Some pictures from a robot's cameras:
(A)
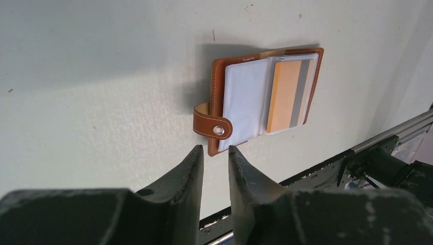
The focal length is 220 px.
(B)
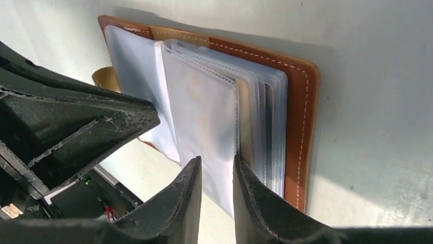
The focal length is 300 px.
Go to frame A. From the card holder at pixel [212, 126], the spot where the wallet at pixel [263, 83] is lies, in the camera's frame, 0.052 m right, 0.045 m up and 0.036 m forward.
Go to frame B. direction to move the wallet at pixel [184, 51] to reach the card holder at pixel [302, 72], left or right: right
